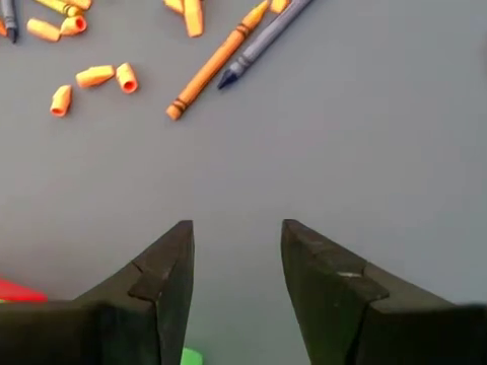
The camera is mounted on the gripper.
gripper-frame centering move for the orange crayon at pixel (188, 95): 2.3 cm to the left and 3.3 cm up.
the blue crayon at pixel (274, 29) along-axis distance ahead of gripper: 12.3 cm.
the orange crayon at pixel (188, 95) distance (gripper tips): 12.4 cm.
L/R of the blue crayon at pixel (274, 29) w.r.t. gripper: Right.
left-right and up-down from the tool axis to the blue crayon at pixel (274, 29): 2.9 cm to the right and 7.2 cm up.
